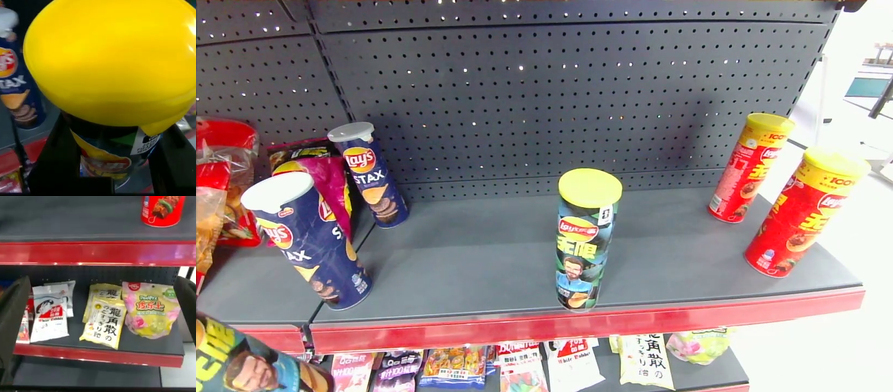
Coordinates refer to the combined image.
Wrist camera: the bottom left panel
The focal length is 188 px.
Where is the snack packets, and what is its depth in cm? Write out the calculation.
Location: (111, 315)
Edge pixels: (89, 317), (122, 325)
Size in the image = sqrt((122 - 89)**2 + (325 - 317)**2) = 34 px
True size ~ 11.8 cm
Distance = focal length * true size / size in the image = 188 * 11.8 / 34 = 65.2 cm
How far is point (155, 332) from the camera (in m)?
0.606
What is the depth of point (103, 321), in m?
0.663
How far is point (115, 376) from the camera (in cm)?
94.5
